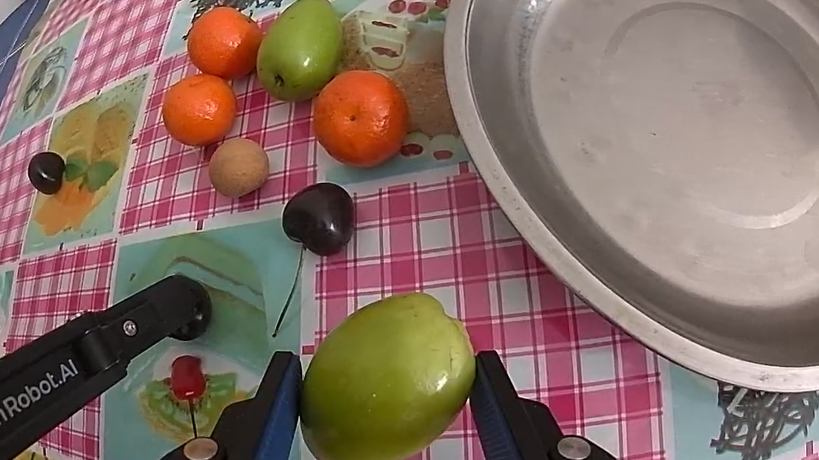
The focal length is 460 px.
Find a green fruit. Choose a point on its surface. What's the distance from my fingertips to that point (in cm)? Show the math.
Where the fingertips would meet: at (385, 372), depth ≈ 12.9 cm
Green fruit: at (387, 379), depth ≈ 9.9 cm
Forward = object depth - fingertip depth = 9.9 - 12.9 = -3.0 cm
Right of the fingertips ≈ 0.0 cm
Down from the fingertips ≈ -0.7 cm
Total distance = √(forward² + right² + down²) = √((-3.0)² + 0.0² + (-0.7)²) = 3.1 cm
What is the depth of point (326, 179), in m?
0.190
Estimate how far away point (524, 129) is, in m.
0.159
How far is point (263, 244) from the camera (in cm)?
19.0
